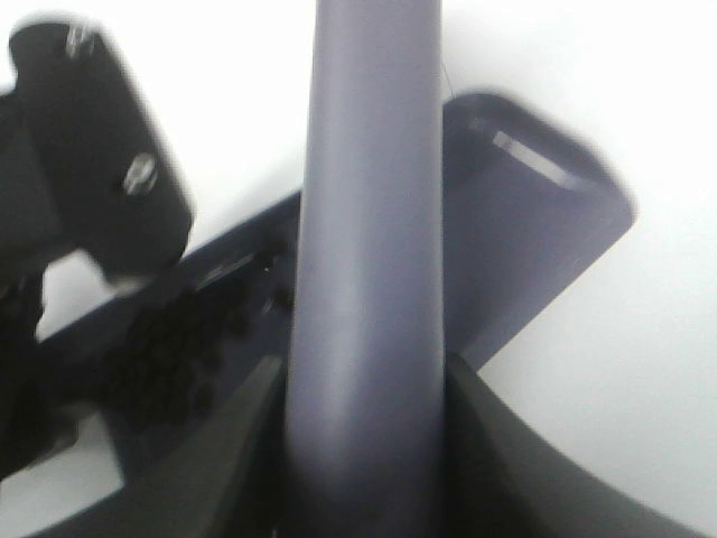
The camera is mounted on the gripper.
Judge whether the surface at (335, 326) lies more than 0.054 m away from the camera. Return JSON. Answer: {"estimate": true}
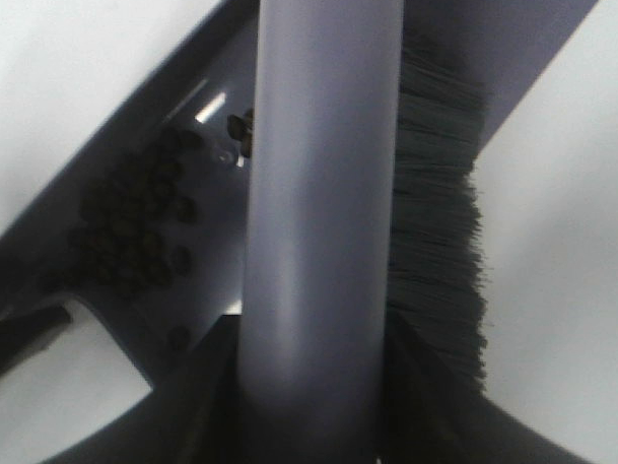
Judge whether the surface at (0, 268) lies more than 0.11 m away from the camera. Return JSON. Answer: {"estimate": true}
